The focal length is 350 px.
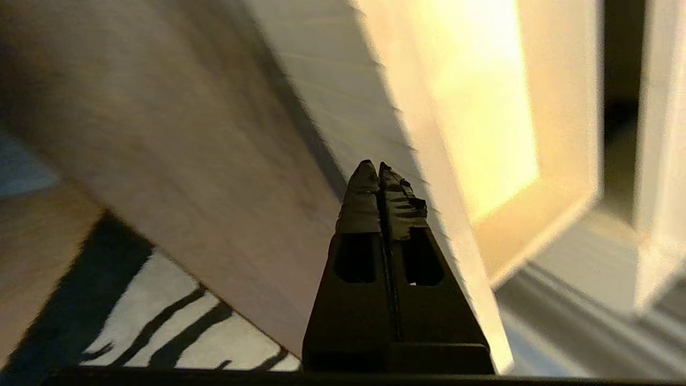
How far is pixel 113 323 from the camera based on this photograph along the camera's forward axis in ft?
1.79

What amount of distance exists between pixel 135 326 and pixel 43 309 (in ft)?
0.42

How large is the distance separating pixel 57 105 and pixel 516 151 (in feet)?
1.80

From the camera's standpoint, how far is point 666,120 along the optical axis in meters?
0.25

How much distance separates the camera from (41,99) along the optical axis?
1.364ft

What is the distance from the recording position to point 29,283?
0.47m

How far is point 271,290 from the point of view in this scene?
26.26 inches

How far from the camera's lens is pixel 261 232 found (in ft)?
2.02

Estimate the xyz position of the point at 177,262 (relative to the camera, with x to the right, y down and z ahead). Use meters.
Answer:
(-0.274, 0.112, 0.562)

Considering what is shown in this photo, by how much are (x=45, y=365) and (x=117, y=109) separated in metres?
0.41

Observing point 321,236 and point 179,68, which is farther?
point 321,236

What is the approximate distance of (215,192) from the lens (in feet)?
1.81

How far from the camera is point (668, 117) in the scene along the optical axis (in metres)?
0.25

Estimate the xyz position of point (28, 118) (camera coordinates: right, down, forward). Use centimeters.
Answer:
(-38.5, -9.2, 41.6)

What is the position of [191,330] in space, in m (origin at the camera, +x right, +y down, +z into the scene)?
(-0.274, 0.244, 0.613)

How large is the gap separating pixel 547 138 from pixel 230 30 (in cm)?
43.0

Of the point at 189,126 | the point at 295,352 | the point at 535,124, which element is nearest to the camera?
the point at 535,124

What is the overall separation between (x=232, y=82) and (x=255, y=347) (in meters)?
0.51

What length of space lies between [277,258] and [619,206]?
51.7 cm

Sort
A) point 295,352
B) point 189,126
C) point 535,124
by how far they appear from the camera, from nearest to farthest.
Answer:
point 535,124 → point 189,126 → point 295,352

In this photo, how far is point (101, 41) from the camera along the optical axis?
42.3 cm

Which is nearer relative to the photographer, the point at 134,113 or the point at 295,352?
the point at 134,113

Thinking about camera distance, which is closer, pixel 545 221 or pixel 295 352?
pixel 545 221
